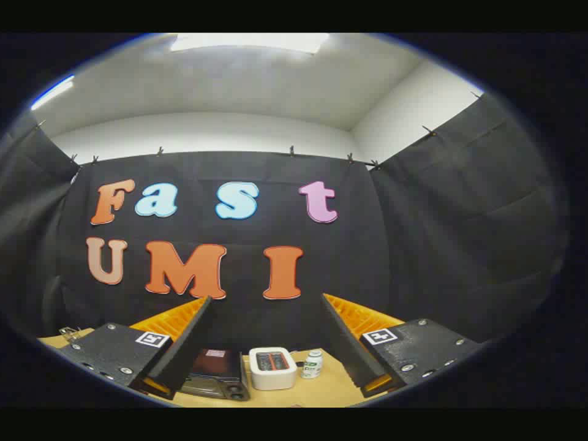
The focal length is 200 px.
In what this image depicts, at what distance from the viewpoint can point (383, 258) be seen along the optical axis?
96.0 centimetres

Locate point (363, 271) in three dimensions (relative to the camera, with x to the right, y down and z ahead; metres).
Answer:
(0.344, 0.278, 0.907)

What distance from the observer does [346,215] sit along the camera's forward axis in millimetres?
1002

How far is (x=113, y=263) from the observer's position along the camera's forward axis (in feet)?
2.00

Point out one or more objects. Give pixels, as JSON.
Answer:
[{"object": "dark toaster oven", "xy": [215, 373]}, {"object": "green label", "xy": [312, 364]}, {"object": "white two-slot toaster", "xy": [272, 367]}, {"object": "wooden table", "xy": [326, 389]}, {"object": "metal clip", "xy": [68, 333]}]

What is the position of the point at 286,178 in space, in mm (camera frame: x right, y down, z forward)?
(-32, -242, 990)

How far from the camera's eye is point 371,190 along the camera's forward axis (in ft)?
3.57

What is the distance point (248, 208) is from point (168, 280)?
1.637 ft

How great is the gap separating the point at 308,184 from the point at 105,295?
120.5 cm

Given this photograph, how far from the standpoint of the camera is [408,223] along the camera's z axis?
93.0 centimetres

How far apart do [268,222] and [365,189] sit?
0.60 meters

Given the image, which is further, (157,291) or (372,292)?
(372,292)

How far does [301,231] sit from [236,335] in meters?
0.59

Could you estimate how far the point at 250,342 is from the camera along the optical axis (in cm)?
66.7

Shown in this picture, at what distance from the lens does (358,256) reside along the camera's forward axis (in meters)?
0.93

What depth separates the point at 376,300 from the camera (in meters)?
0.87

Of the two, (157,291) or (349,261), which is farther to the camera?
(349,261)
